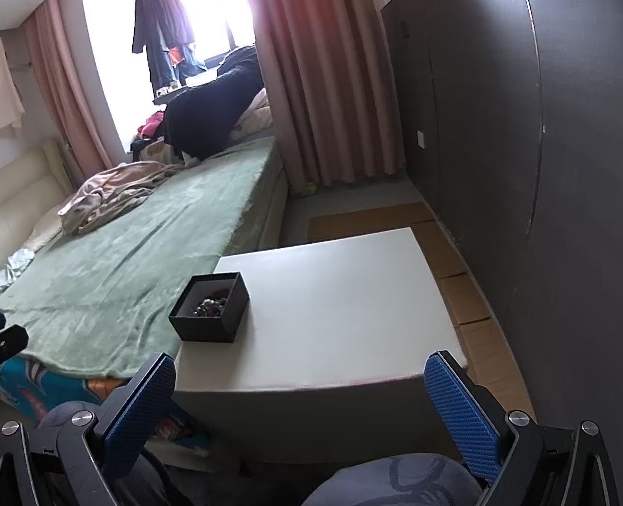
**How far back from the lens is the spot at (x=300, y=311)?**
0.490 meters

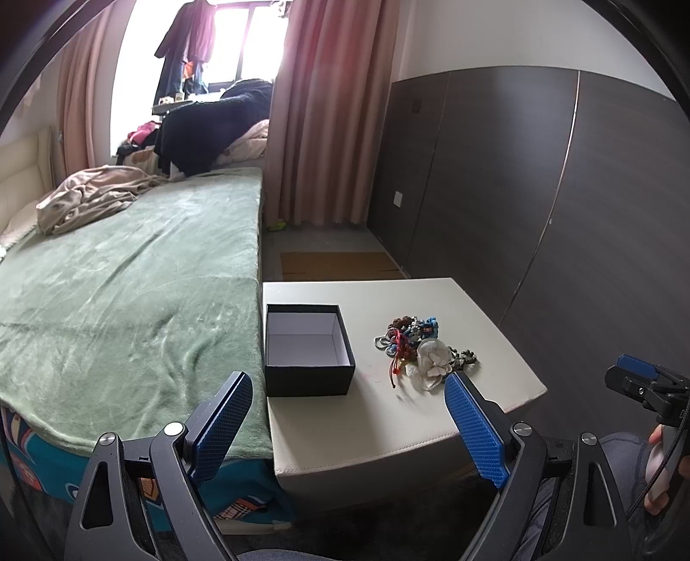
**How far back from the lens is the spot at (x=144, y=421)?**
0.228 meters

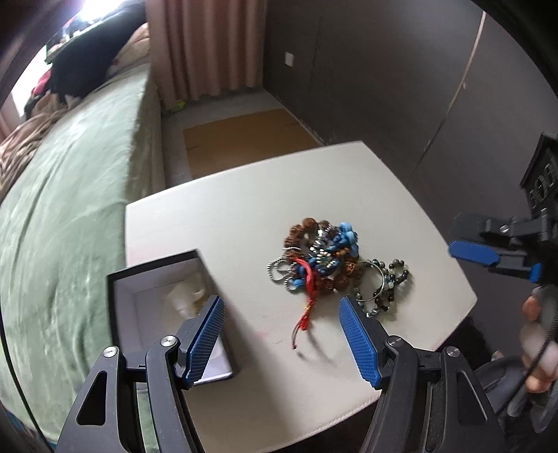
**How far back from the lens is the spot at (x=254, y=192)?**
0.292 meters

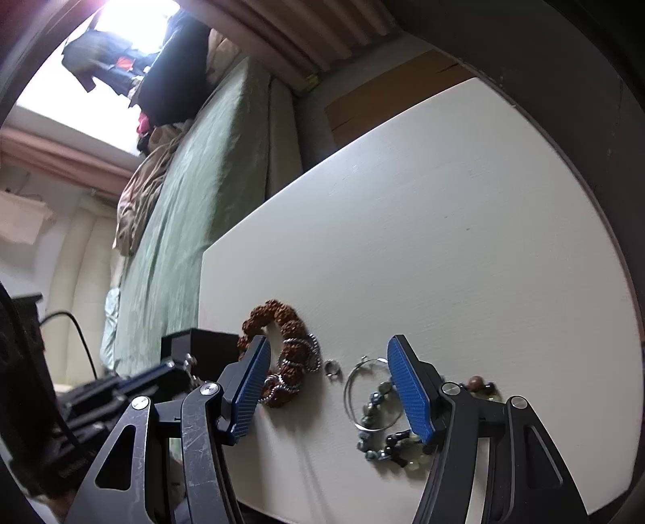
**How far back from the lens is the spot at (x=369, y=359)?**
0.162 meters

